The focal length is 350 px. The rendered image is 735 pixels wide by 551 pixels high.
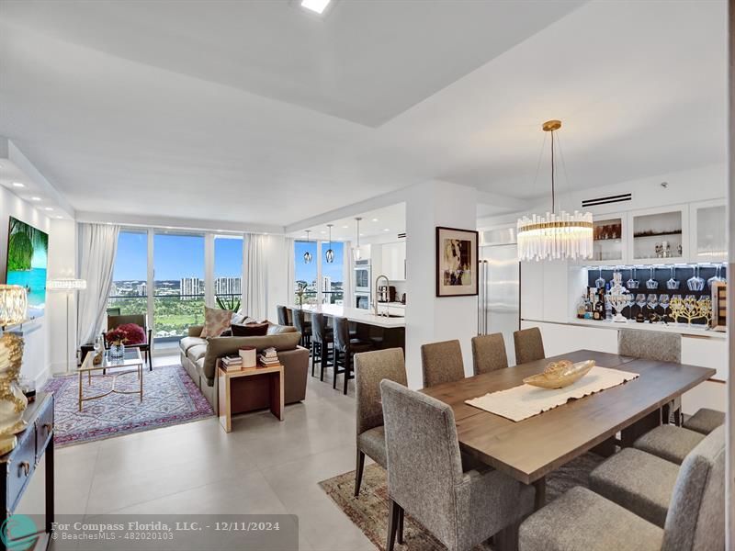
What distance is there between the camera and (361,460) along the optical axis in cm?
238

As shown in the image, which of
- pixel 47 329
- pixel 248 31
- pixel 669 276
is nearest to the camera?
pixel 248 31

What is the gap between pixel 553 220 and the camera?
277 cm

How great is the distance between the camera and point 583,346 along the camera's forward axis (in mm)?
4449

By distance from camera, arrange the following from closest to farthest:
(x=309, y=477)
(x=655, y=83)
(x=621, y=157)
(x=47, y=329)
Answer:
(x=655, y=83), (x=309, y=477), (x=621, y=157), (x=47, y=329)

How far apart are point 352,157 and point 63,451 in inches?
143

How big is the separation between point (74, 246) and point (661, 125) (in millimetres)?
7999

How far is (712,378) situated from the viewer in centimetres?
353

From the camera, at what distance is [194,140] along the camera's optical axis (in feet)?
9.92

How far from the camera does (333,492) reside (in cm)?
245

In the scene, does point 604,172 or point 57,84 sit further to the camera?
point 604,172

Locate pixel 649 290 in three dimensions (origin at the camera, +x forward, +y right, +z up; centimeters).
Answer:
(448, 356, -19)

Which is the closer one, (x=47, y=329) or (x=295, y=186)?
(x=295, y=186)

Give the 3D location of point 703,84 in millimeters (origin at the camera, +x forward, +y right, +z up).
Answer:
(2145, 2031, 1159)

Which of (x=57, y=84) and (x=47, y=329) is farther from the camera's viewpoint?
(x=47, y=329)

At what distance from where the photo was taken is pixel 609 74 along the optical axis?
6.72ft

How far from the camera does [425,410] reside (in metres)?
1.51

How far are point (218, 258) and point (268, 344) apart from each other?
14.2 feet

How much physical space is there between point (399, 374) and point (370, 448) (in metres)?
0.53

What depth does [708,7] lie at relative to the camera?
5.01ft

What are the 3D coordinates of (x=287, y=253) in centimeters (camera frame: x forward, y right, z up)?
(828, -188, 50)

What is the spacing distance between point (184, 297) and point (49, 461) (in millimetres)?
5584

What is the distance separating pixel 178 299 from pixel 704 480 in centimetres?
784
